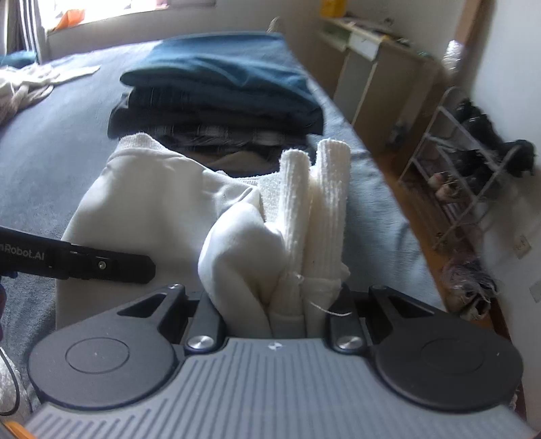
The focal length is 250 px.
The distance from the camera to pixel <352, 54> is 50 in.
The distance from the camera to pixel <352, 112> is 54 in.
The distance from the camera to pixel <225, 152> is 11 in.
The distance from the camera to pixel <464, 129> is 34 in.
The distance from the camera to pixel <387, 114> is 53 in.
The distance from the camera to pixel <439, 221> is 46 in.
